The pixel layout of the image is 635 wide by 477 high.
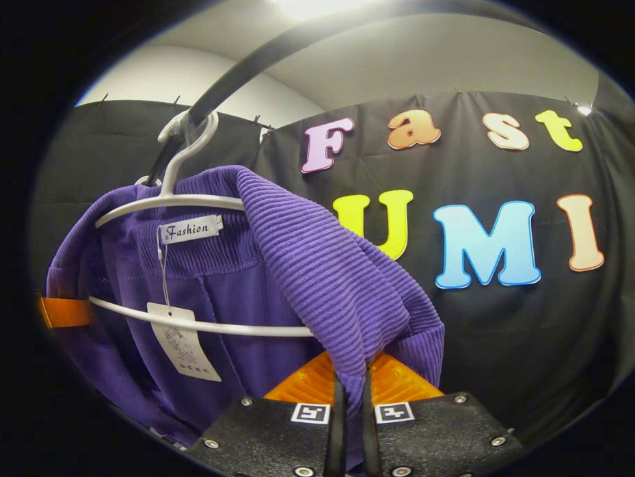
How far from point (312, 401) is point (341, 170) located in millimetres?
947

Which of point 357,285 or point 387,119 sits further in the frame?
point 387,119

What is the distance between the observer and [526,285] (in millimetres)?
448

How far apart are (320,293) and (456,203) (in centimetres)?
72.9

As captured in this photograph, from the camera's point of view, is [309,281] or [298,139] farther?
[298,139]

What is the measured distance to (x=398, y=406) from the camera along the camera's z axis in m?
0.055

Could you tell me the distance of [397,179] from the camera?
30.21 inches

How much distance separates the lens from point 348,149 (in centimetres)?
91.3

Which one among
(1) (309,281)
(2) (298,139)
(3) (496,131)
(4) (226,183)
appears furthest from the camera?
(2) (298,139)

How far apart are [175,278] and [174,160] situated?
0.099 m

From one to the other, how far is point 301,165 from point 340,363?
108.8 cm

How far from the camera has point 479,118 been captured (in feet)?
1.939

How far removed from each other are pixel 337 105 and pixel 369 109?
210.6 cm

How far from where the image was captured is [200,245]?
140 millimetres

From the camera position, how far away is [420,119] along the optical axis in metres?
0.735

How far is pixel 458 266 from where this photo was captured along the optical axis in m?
0.602

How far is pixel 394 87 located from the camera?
6.543 feet

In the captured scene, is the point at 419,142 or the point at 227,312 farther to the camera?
the point at 419,142

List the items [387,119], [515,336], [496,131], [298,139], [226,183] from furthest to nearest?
[298,139] > [387,119] > [496,131] > [515,336] > [226,183]

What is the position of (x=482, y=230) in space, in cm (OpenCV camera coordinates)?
(53.0, -3.3, 56.6)

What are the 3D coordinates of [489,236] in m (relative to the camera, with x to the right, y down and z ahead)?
(0.549, -0.012, 0.551)

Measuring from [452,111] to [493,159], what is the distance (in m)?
0.318

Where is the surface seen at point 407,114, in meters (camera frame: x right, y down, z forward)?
(0.368, -0.632, 0.770)
